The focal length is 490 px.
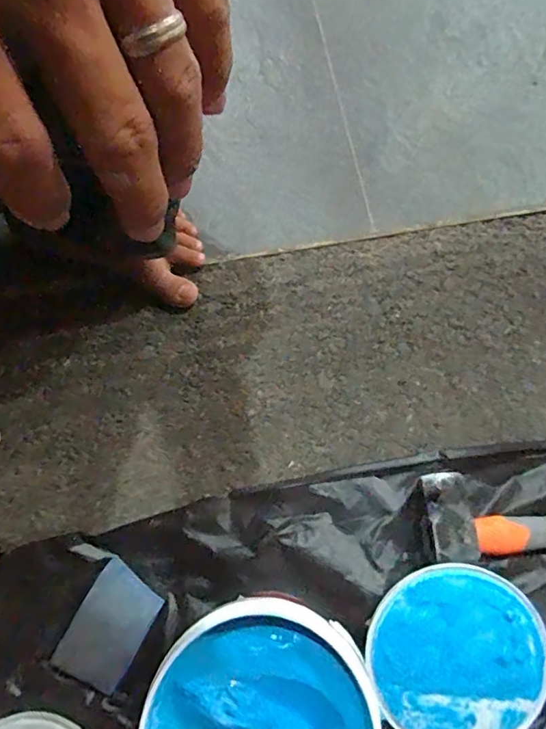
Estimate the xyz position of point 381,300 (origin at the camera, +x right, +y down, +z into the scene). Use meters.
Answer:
(0.117, -0.070, 0.517)

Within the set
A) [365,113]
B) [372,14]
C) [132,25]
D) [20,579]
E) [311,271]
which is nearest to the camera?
[132,25]

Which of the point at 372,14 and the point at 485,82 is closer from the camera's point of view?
the point at 485,82

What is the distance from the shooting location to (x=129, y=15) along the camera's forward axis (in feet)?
0.389

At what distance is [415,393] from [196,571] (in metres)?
0.263

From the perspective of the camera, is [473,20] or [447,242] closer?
[447,242]

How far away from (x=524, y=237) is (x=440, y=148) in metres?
0.151

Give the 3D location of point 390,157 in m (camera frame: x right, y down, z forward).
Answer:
(0.142, -0.250, 0.569)

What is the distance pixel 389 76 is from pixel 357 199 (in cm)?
19.4

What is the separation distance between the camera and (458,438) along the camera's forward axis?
1.544 feet

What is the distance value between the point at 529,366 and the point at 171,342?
367 mm

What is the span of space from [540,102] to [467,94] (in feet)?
0.306

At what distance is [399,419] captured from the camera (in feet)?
1.577

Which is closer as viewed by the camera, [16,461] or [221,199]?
[16,461]

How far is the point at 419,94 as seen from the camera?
589 mm

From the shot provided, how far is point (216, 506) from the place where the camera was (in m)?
0.459

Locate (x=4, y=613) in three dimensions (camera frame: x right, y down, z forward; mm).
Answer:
(-232, 214, 444)

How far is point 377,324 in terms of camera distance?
1.670ft

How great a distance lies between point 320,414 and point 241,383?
8.5cm

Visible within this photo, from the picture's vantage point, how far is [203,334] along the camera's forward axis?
20.23 inches

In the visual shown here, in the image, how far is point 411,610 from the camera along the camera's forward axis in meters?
0.400

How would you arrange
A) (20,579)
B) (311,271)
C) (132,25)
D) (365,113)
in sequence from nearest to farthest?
1. (132,25)
2. (20,579)
3. (311,271)
4. (365,113)

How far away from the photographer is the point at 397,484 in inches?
17.88
